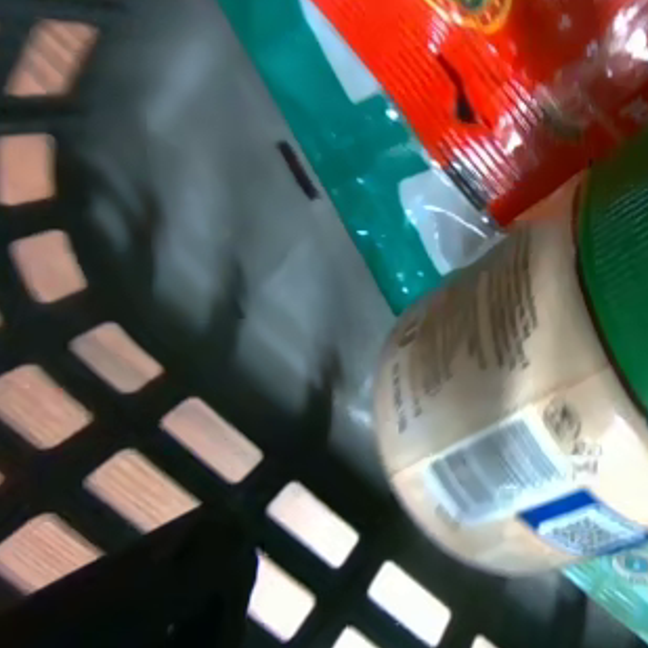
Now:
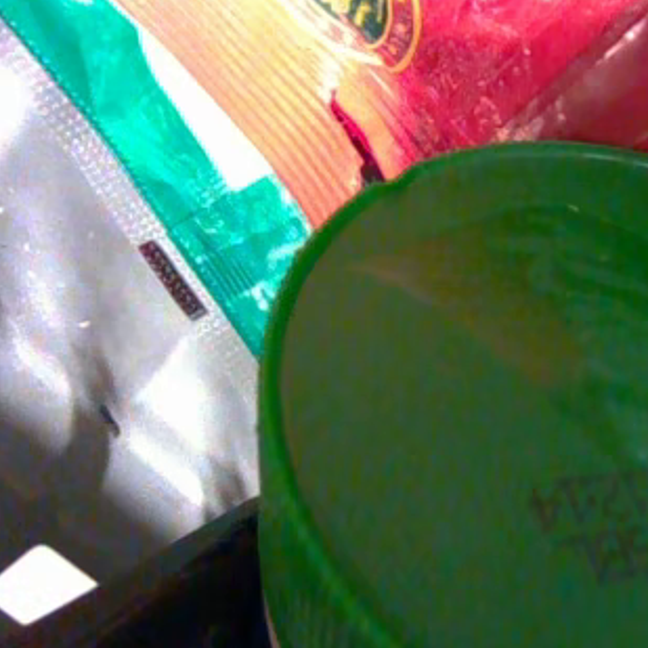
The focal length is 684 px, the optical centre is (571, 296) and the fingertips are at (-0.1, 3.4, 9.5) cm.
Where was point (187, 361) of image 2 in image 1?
[302, 262]
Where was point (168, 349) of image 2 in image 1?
[290, 251]
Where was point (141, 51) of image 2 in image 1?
[300, 8]
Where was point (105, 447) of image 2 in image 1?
[234, 332]
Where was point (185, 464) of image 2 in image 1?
[294, 342]
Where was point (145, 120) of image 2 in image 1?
[289, 52]
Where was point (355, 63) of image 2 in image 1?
[458, 27]
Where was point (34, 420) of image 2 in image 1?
[182, 310]
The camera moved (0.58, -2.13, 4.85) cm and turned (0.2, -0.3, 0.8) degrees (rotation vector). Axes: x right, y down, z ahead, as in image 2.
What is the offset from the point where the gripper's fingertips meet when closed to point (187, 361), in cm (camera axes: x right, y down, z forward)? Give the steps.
Match in image 1: (302, 262)
Lens distortion: small
Without the rotation = (302, 262) rotated by (-0.2, 0.3, -0.8) degrees = (306, 268)
Disparity in x = 306 − 187 = 119 px
Pixels from centre = 306 − 571 = -265 px
Depth = (focal length × move right − pixels from centre × move ahead) / disparity = (684 × 0.58 − (-265) × 4.85) / 119 = (396.72 − (-1285.25)) / 119 = 1681.97 / 119 = 14.1 cm
Right of the camera = (x − centre x) × depth / focal length = (187 − 571) × 14.1 / 684 = -7.9 cm
Down from the camera = (y − centre y) × depth / focal length = (361 − 296) × 14.1 / 684 = 1.3 cm
From the fingertips = (right, down, depth) − fingertips = (-7.9, 1.3, 14.1) − (-0.1, 3.4, 9.5) = (-7.8, -2.1, 4.6) cm
Between the fingers? no
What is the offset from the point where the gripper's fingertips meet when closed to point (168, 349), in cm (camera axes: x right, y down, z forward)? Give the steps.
Match in image 1: (290, 251)
Lens distortion: small
Without the rotation = (290, 251) rotated by (-0.2, 0.3, -0.8) degrees = (294, 257)
Disparity in x = 294 − 168 = 126 px
Pixels from centre = 294 − 571 = -277 px
Depth = (focal length × move right − pixels from centre × move ahead) / disparity = (684 × 0.58 − (-277) × 4.85) / 126 = (396.72 − (-1343.45)) / 126 = 1740.17 / 126 = 13.8 cm
Right of the camera = (x − centre x) × depth / focal length = (168 − 571) × 13.8 / 684 = -8.1 cm
Down from the camera = (y − centre y) × depth / focal length = (349 − 296) × 13.8 / 684 = 1.1 cm
From the fingertips = (right, down, depth) − fingertips = (-8.1, 1.1, 13.8) − (-0.1, 3.4, 9.5) = (-8.0, -2.3, 4.3) cm
Between the fingers? no
